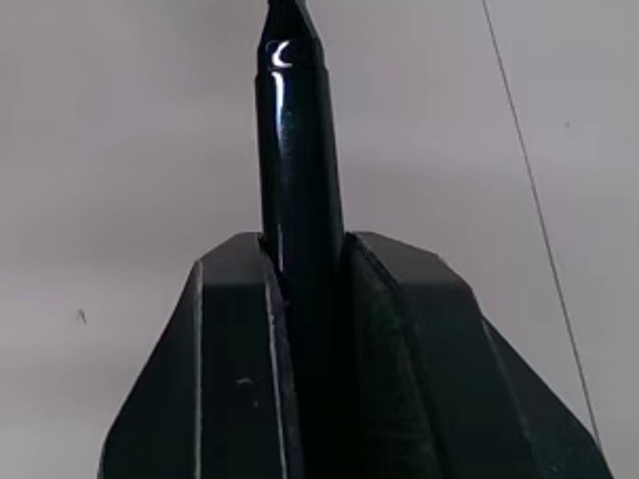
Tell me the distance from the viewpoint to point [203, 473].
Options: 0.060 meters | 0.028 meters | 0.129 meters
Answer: 0.060 meters
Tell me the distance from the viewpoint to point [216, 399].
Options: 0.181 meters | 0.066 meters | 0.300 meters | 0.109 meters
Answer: 0.066 meters
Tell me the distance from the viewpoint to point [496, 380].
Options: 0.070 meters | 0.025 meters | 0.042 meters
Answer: 0.070 meters
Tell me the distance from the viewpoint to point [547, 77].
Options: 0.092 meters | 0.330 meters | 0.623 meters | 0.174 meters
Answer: 0.330 meters
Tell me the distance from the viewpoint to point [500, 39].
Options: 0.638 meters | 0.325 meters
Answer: 0.325 meters
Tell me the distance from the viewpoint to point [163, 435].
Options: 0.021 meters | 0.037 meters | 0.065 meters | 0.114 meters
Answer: 0.065 meters
